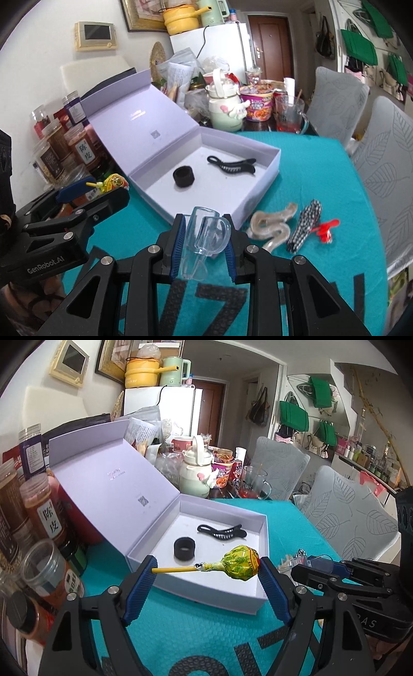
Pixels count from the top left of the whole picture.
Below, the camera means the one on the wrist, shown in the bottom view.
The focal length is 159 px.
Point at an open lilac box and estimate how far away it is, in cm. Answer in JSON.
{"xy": [206, 592], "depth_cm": 20.6}
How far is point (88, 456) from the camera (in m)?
0.241
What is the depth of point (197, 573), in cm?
27.5
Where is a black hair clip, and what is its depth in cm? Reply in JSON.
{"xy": [221, 533], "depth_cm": 34.4}
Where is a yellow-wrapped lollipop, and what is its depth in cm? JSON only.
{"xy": [241, 563], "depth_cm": 10.2}
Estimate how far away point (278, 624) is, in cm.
19.7
